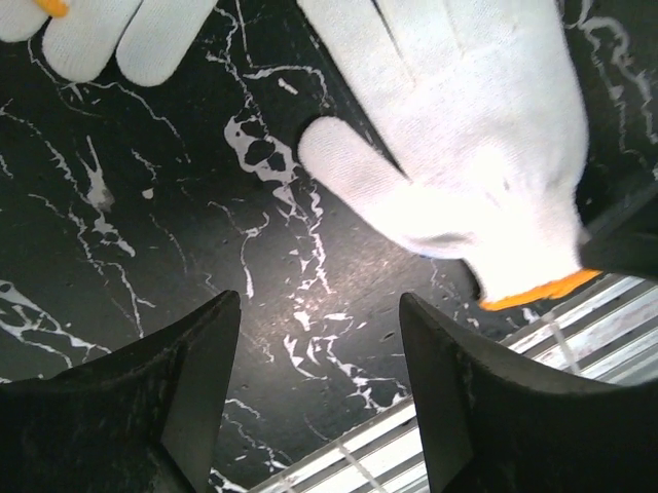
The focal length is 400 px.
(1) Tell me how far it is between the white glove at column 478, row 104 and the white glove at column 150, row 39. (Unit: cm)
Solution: 16.4
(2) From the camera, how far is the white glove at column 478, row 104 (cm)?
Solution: 21.0
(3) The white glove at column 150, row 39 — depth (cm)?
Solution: 18.3
